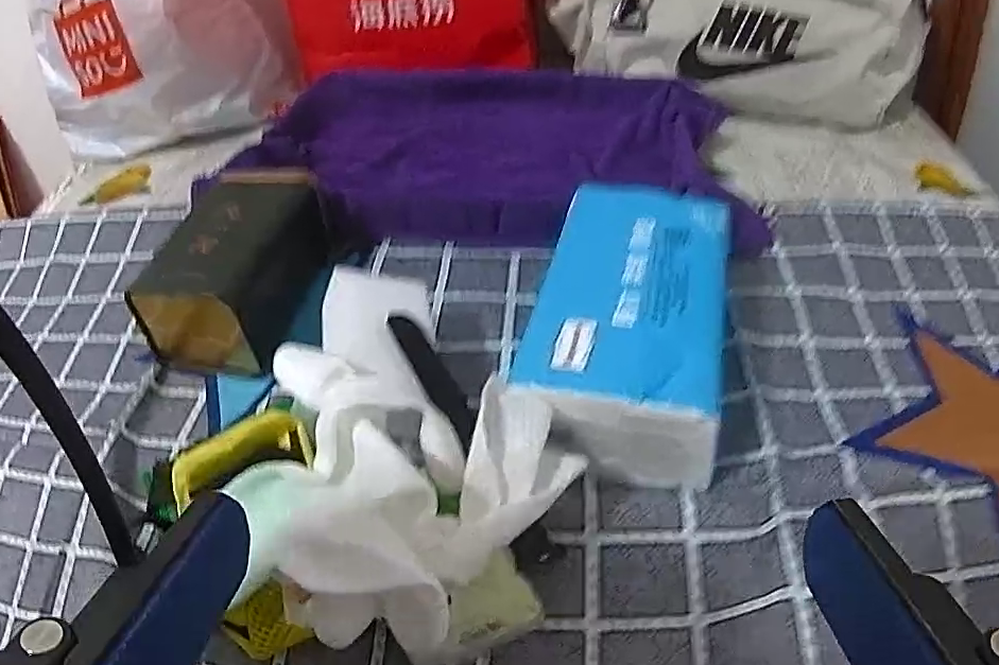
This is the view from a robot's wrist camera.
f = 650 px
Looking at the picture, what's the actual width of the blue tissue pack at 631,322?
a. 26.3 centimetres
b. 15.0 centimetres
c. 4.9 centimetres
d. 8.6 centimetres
d

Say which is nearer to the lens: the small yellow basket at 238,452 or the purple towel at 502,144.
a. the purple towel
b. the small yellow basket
b

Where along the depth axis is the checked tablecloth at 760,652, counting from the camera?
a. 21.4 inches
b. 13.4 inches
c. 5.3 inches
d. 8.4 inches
d

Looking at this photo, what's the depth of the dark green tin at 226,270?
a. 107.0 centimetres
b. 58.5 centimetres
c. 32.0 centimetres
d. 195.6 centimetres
c

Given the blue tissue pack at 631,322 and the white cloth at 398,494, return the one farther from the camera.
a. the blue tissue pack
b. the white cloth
a

